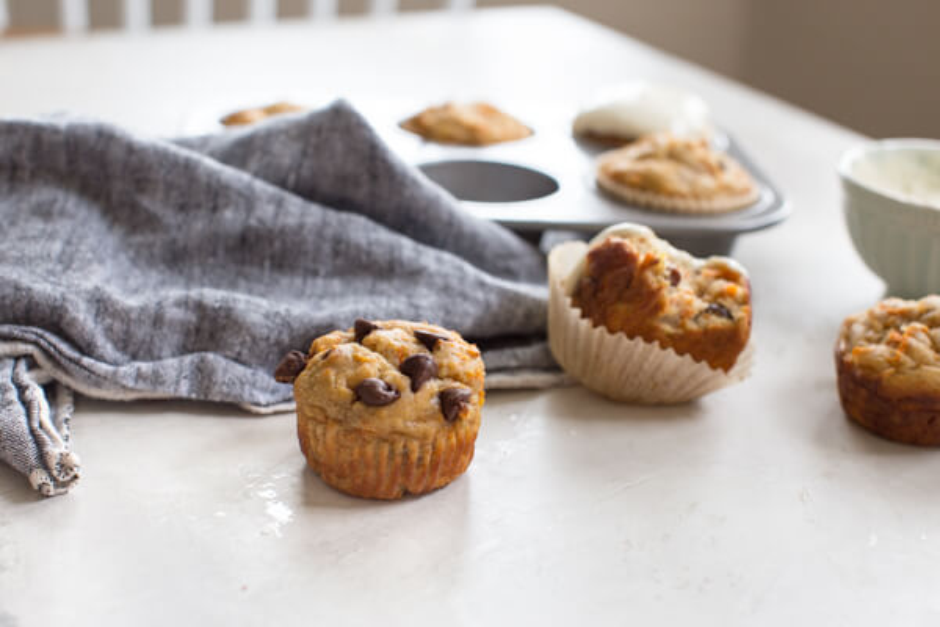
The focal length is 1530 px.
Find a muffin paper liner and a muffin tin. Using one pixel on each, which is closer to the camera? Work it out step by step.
Muffin paper liner: pixel (622, 351), depth: about 60.1 cm
Muffin tin: pixel (549, 177), depth: about 75.9 cm
Compare the depths: 60.1 < 75.9
Closer to the camera: muffin paper liner
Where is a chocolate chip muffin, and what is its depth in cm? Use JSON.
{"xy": [387, 406], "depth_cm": 53.8}
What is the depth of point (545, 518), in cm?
54.7
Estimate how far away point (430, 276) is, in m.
0.65
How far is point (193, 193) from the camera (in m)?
0.65
